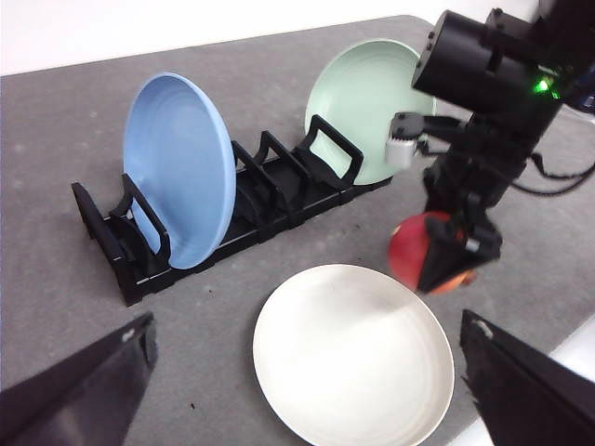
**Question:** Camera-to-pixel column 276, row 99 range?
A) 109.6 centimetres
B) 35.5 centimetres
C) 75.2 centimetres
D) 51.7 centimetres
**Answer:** C

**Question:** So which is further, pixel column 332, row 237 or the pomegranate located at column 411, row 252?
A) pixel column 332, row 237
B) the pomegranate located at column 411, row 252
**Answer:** A

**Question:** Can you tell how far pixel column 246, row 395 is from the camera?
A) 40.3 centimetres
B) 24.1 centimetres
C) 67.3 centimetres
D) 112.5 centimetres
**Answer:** A

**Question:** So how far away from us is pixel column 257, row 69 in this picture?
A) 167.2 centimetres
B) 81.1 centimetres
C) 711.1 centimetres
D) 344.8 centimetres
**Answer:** B

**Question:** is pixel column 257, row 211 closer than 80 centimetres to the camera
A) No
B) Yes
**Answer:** B

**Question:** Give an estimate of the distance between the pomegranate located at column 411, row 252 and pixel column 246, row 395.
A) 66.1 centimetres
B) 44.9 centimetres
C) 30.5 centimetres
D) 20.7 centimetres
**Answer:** D

